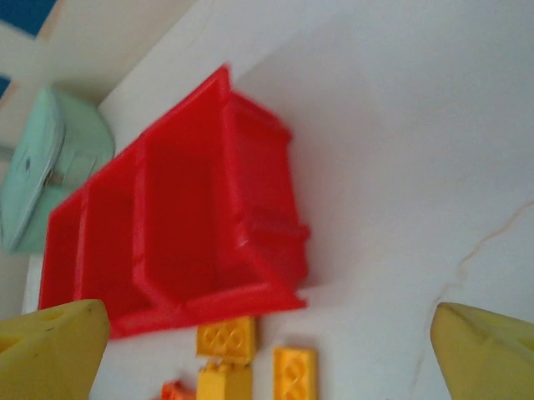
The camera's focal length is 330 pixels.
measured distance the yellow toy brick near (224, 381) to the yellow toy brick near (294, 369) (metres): 0.055
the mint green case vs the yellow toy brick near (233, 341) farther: mint green case
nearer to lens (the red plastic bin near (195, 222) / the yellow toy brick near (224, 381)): yellow toy brick
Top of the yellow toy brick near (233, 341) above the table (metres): 0.022
